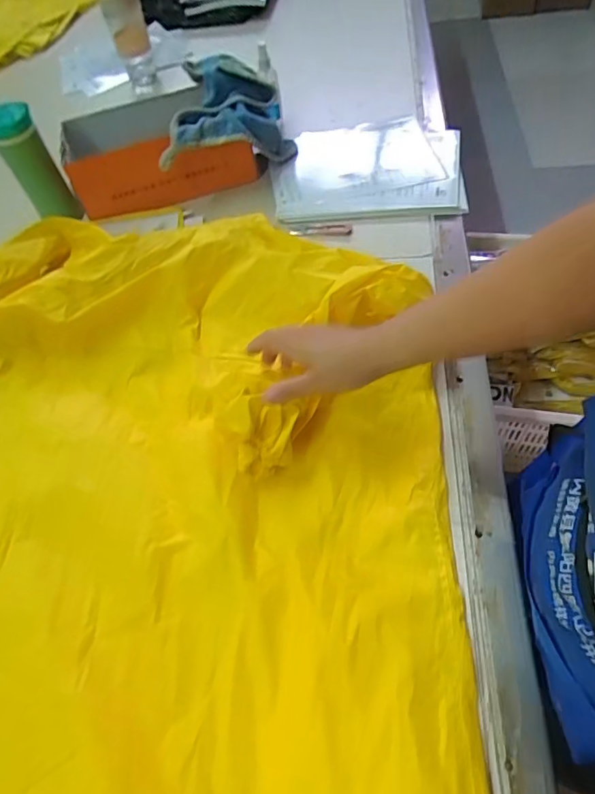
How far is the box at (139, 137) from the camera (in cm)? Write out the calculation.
Opposite edges: (75, 196), (252, 147)
Physical span ≈ 31.0 cm
Span in pixels = √((252 - 75)² + (196 - 147)²) = 184 px
Focal length ≈ 490 px
Distance = focal length × physical span / span in pixels = 490 × 31.0 / 184 = 82.6 cm
